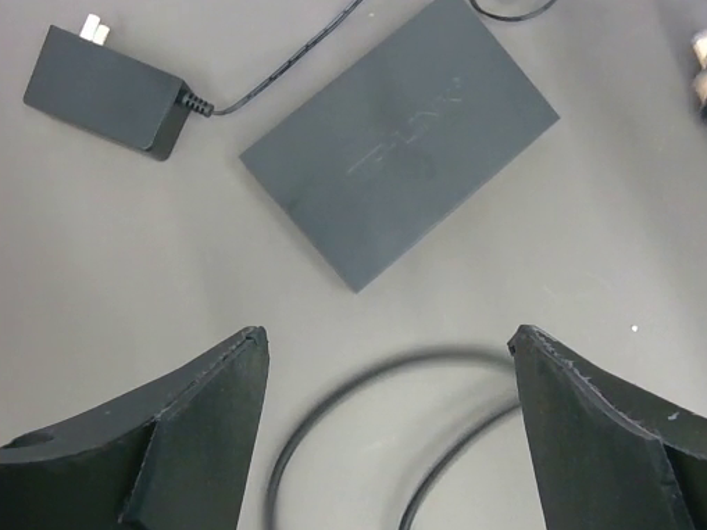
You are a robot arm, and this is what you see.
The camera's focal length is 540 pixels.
> Is the small grey block at (368, 165) found on the right side of the jaws from the camera's view? Yes or no?
No.
> From the tips of the fingers, how far forward along the approach axis is the small grey block at (368, 165) in mm? Digits only.
161
> For alignment with the black power adapter at (88, 85), is a left correction of the hand required? Yes or no?
Yes.
> Distance from the jaw tips to the black power adapter at (88, 85) along the approach axis in mm? Digits only.
174
